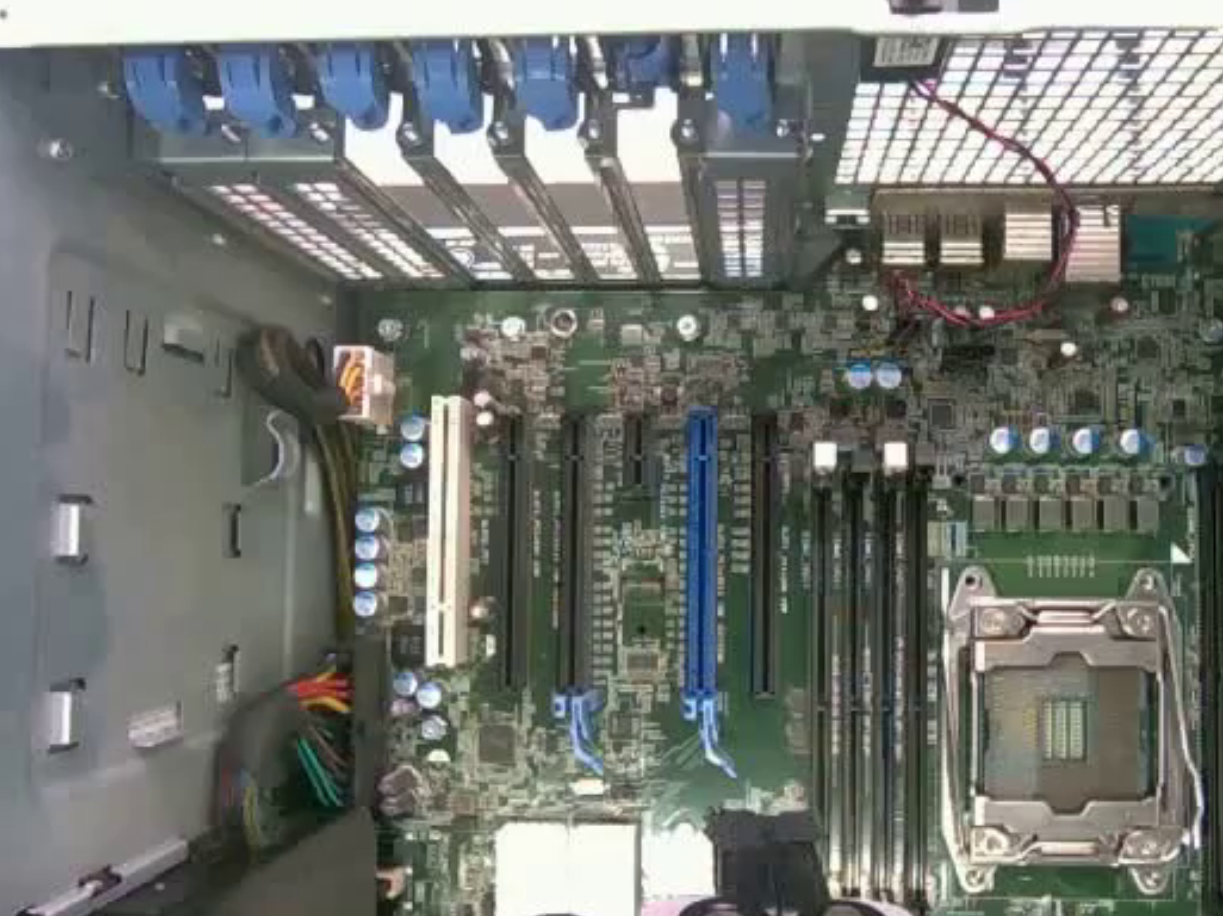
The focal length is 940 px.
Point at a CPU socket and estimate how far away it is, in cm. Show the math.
Location: (1064, 750)
Opposite edges: (1070, 861), (1073, 598)
Apparent size = √((1073 − 1070)² + (861 − 598)²) = 263 px
True size ≈ 8.3 cm
Distance = focal length × true size / apparent size = 940 × 8.3 / 263 = 29.7 cm
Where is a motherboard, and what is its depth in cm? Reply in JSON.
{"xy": [864, 564], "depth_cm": 30.4}
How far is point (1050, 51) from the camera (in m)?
0.18
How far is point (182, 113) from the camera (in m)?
0.20
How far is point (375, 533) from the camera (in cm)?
30.8
